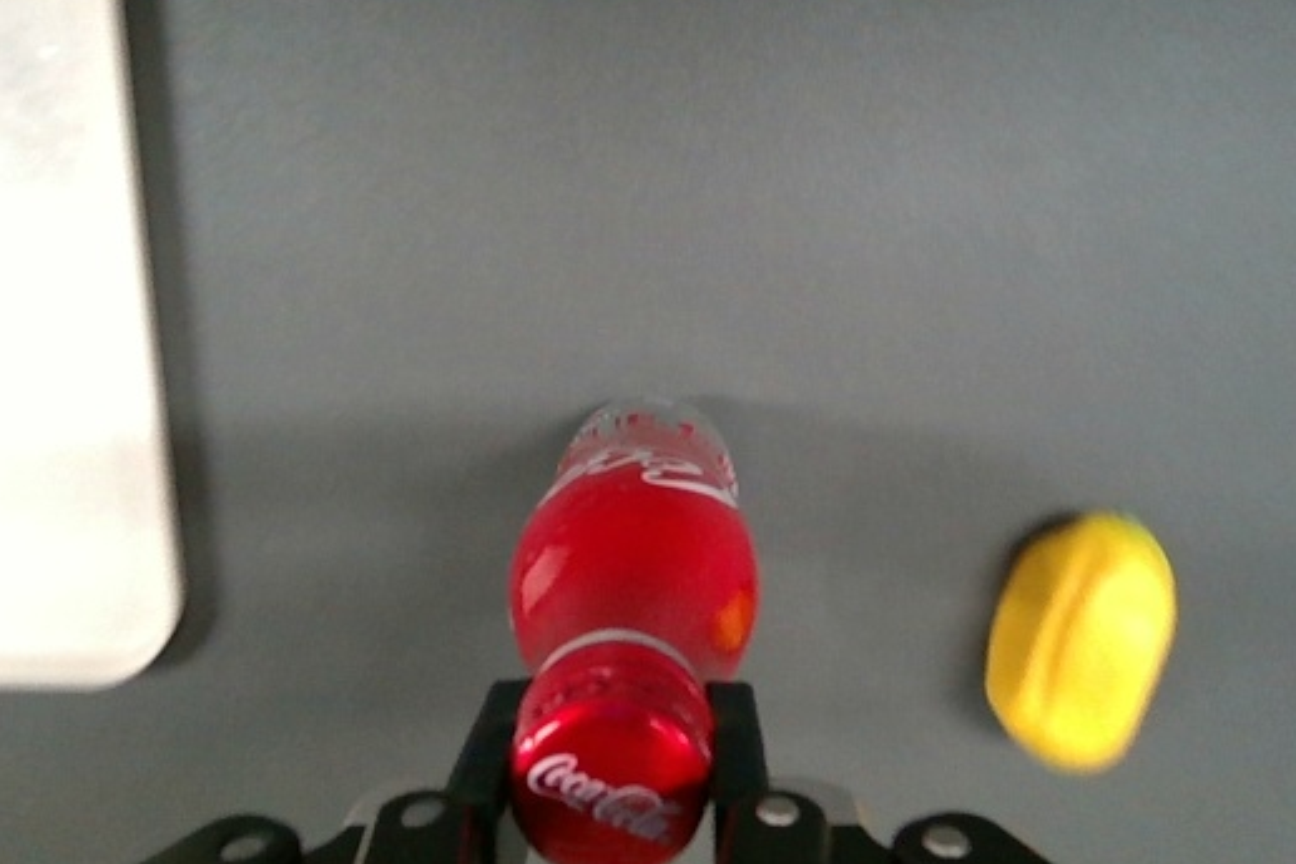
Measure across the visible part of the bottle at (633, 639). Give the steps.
Actual size ≈ 4.2 cm
Edges: (518, 639), (747, 639)
Size in the image = 747 − 518 = 229 px
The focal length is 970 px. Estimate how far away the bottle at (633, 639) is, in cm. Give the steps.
Distance = focal length × actual size ÷ size in the image = 970 × 4.2 ÷ 229 = 17.8 cm
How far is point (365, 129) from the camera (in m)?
0.308
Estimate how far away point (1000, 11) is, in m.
0.297
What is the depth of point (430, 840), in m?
0.105
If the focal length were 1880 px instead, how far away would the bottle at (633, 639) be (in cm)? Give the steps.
Distance = focal length × actual size ÷ size in the image = 1880 × 4.2 ÷ 229 = 34.5 cm
